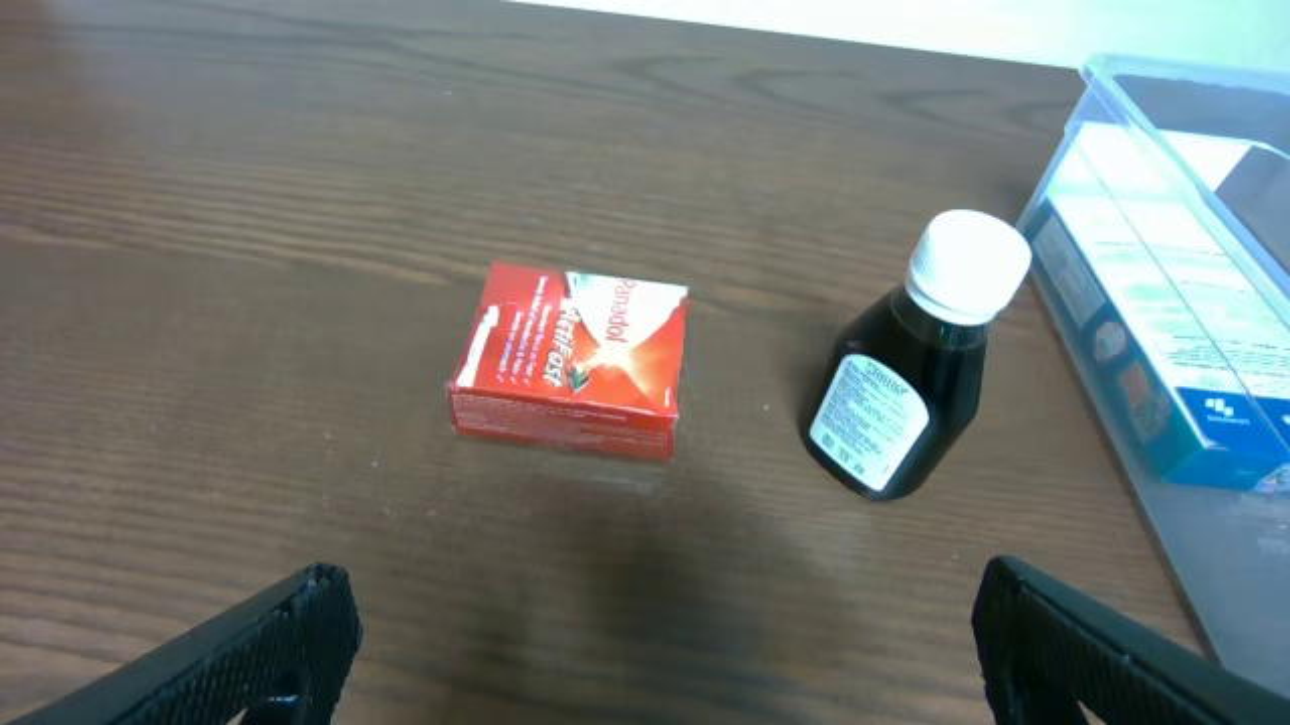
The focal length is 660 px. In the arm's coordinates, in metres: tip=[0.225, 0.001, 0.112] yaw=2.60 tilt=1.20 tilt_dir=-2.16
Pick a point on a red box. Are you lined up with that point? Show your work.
Red box: at (567, 381)
Where the gripper would land if lowered vertically: below the image
Gap right in the image: about -0.021 m
Gap up in the image: about 0.120 m
Image right, in the arm's axes = (cos(yaw), sin(yaw)) = (cos(2.60), sin(2.60)) = (-0.857, 0.516)
Image up, in the arm's axes = (-sin(yaw), cos(yaw)) = (-0.516, -0.857)
Move = gap right * image right + gap up * image up = -0.021 * (-0.857, 0.516) + 0.120 * (-0.516, -0.857) = (-0.044, -0.114) m
New position = tip + move = (0.225, 0.001) + (-0.044, -0.114) = (0.181, -0.113) m
Length of the move = sqrt((-0.044)^2 + (-0.114)^2) = 0.122 m
Lined up (within 0.02 m)? 0.122 >= 0.02, so no
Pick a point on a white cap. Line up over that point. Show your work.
White cap: at (970, 262)
Where the gripper would land if lowered vertically: below the image
Gap right in the image: about 0.092 m
Gap up in the image: about 0.105 m
Image right, in the arm's axes = (cos(yaw), sin(yaw)) = (cos(2.60), sin(2.60)) = (-0.857, 0.516)
Image up, in the arm's axes = (-sin(yaw), cos(yaw)) = (-0.516, -0.857)
Move = gap right * image right + gap up * image up = 0.092 * (-0.857, 0.516) + 0.105 * (-0.516, -0.857) = (-0.133, -0.043) m
New position = tip + move = (0.225, 0.001) + (-0.133, -0.043) = (0.092, -0.042) m
Length of the move = sqrt((-0.133)^2 + (-0.043)^2) = 0.140 m
Lined up before moving (within 0.02 m)? 0.140 >= 0.02, so no
